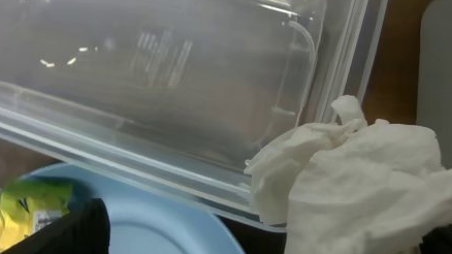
How much space is there between your fingertips and the blue plate at (175, 252) in m?
approx. 0.143m
